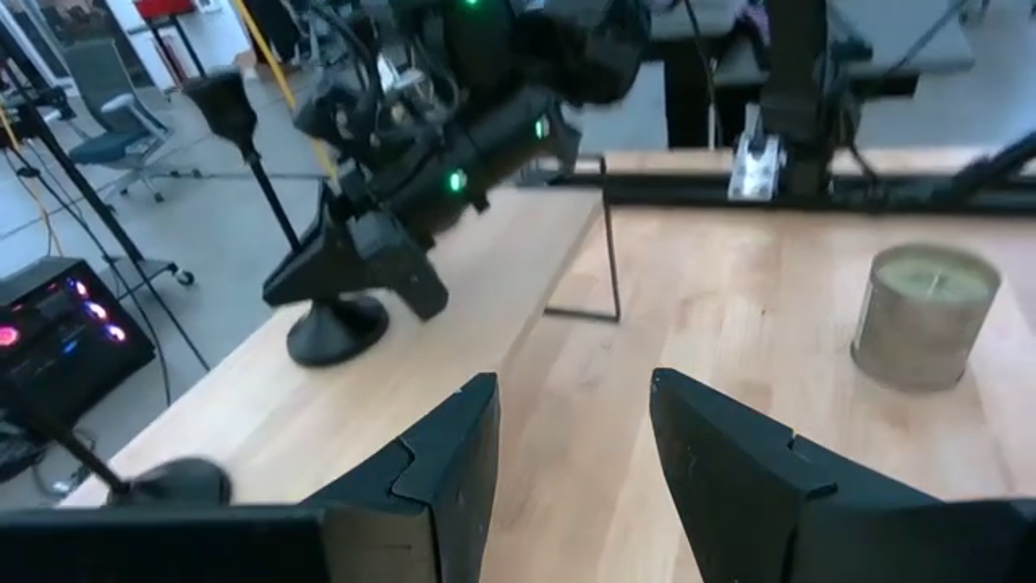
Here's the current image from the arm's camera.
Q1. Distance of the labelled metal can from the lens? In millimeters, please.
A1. around 373mm

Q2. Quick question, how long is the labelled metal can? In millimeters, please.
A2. around 113mm

